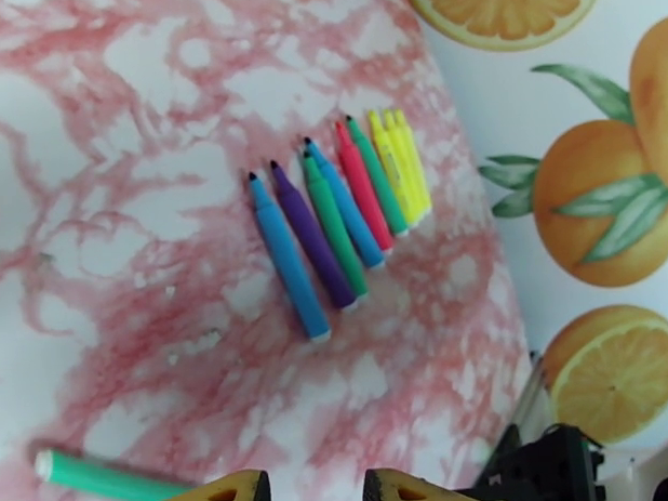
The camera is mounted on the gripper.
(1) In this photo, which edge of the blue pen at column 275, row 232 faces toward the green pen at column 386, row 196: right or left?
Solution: Right.
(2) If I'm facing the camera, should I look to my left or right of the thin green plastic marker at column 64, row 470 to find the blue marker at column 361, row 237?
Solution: Left.
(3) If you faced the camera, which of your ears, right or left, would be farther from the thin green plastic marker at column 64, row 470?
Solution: Left.
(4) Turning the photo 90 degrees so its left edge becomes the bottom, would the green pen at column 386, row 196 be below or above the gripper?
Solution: Above.
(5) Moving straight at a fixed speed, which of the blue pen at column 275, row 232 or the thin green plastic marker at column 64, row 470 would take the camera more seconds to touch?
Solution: The blue pen.
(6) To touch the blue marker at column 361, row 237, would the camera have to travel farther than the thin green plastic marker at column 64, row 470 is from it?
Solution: Yes.
